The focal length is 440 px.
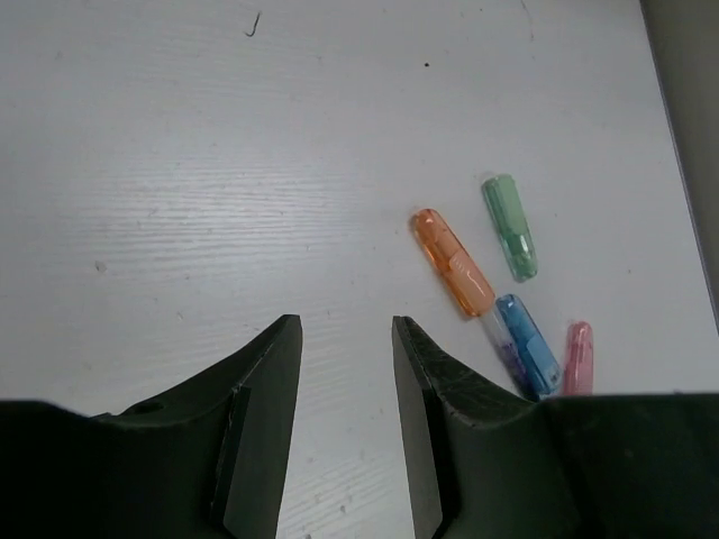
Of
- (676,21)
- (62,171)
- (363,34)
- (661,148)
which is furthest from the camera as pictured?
(676,21)

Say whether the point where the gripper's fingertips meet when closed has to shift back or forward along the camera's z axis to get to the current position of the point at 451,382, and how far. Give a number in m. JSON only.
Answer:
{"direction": "back", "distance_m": 0.063}

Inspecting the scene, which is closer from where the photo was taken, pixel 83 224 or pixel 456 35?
pixel 83 224

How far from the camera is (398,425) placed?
27.1cm

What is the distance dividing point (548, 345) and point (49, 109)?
0.362 metres

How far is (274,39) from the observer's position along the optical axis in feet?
0.874

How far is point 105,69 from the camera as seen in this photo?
0.699 ft

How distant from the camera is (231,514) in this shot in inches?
2.91

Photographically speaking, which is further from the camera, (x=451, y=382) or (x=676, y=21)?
(x=676, y=21)

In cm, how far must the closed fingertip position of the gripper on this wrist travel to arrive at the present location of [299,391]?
10.7

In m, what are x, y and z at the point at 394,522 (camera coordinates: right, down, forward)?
(0.019, 0.147, 0.259)

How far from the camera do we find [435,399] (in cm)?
7.7

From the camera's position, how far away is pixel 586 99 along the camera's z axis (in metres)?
0.454

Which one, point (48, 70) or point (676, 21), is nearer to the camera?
point (48, 70)

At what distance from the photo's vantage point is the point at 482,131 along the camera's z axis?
14.00 inches

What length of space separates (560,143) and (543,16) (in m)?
0.135

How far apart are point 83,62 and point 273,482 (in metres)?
0.216

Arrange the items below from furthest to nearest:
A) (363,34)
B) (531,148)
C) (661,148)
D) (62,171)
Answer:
(661,148) → (531,148) → (363,34) → (62,171)

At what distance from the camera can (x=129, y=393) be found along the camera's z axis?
19.8 cm

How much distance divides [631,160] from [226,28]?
445 millimetres

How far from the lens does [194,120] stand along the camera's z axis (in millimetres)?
233

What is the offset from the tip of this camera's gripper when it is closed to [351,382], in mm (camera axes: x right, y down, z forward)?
(-1, 46, 109)

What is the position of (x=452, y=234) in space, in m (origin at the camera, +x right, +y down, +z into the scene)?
(0.062, -0.029, 0.304)

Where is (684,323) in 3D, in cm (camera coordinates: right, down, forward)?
(36.5, 5.5, 49.3)

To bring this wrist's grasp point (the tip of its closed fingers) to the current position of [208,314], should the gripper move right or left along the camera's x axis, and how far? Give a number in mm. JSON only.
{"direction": "left", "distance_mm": 72}

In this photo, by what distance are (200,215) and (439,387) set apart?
182 millimetres

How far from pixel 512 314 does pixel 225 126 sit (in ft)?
0.770
